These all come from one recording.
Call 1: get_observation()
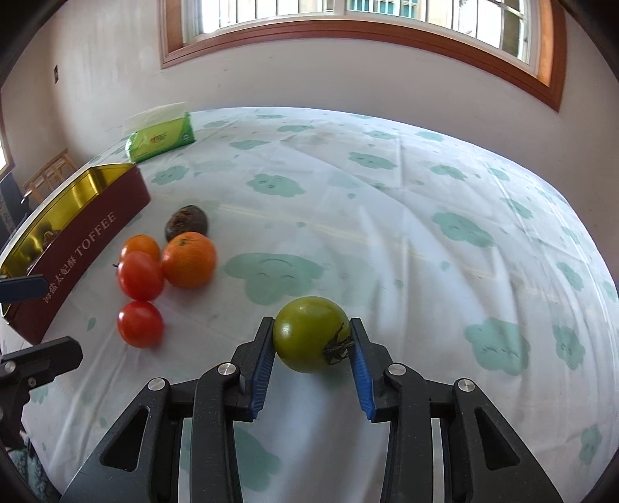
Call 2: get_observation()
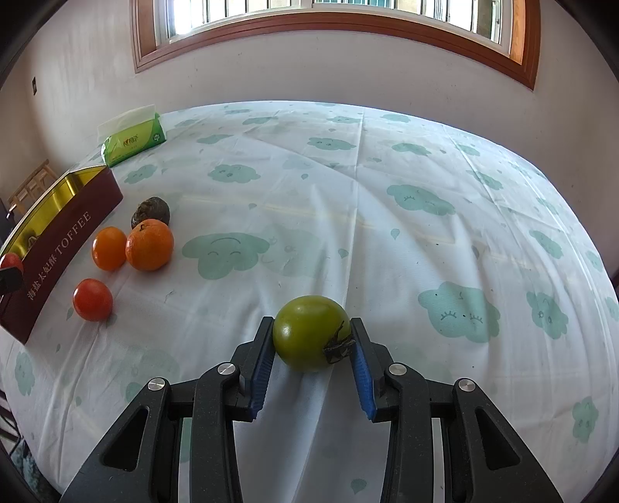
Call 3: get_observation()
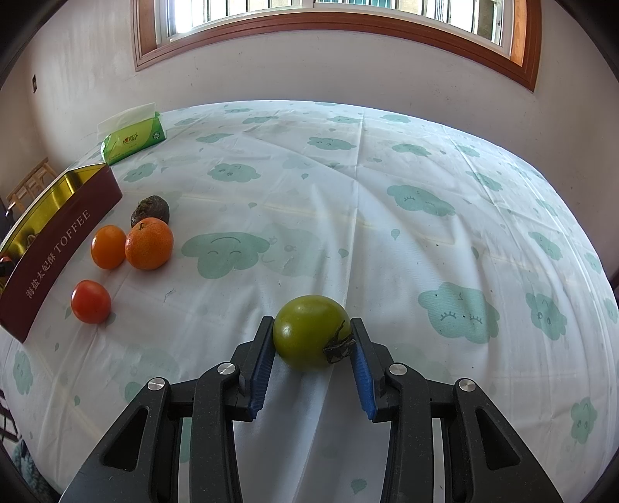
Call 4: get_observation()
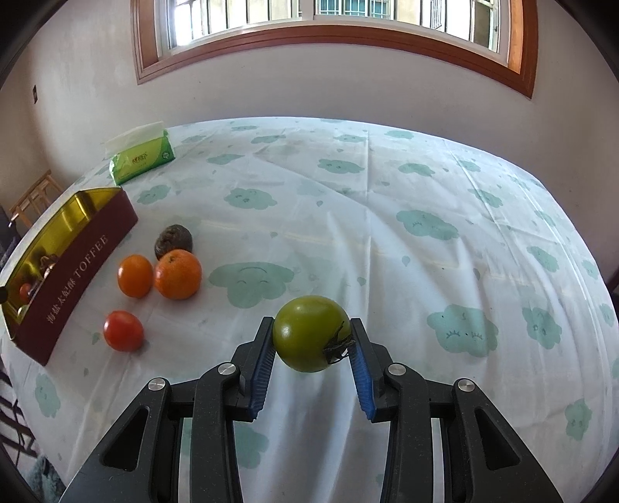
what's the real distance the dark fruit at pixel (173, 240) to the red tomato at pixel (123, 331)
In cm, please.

9.3

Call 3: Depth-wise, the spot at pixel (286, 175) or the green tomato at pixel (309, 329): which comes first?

green tomato at pixel (309, 329)

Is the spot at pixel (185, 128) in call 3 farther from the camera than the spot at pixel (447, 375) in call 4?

yep

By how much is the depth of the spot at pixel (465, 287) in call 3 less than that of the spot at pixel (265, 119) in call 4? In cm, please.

36.8

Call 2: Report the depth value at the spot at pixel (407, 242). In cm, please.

16.8

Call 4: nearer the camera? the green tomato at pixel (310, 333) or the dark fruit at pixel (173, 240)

green tomato

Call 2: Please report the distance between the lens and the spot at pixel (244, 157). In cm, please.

27.0

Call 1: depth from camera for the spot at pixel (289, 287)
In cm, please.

15.7

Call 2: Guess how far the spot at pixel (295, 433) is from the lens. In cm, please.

9.2

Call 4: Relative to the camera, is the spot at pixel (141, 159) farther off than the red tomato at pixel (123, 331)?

yep

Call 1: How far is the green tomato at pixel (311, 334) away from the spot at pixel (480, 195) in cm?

30.2

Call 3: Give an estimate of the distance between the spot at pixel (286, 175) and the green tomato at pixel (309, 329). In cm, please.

18.1

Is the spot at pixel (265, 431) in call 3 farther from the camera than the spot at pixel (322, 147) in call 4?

nope

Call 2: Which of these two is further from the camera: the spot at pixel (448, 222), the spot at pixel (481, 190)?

spot at pixel (481, 190)

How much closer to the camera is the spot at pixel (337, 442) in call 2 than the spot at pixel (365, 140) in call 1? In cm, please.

25.9

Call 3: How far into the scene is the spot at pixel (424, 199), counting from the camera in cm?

21.2

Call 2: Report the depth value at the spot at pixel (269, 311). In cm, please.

13.7

